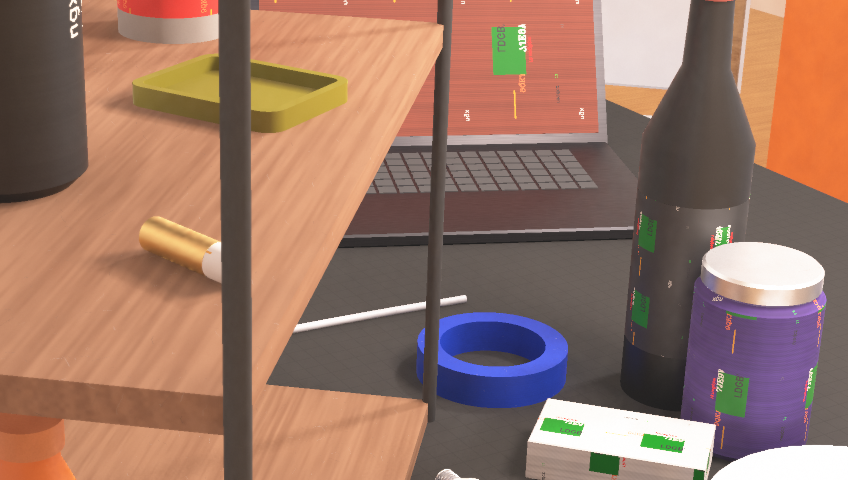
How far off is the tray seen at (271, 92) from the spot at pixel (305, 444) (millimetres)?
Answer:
roughly 284 millimeters
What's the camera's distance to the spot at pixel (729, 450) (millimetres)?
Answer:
roughly 1050 millimeters
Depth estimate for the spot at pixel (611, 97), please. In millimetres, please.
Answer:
roughly 4400 millimeters
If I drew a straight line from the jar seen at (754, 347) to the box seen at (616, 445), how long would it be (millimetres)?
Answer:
roughly 107 millimeters
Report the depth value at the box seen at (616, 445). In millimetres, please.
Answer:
roughly 1016 millimeters
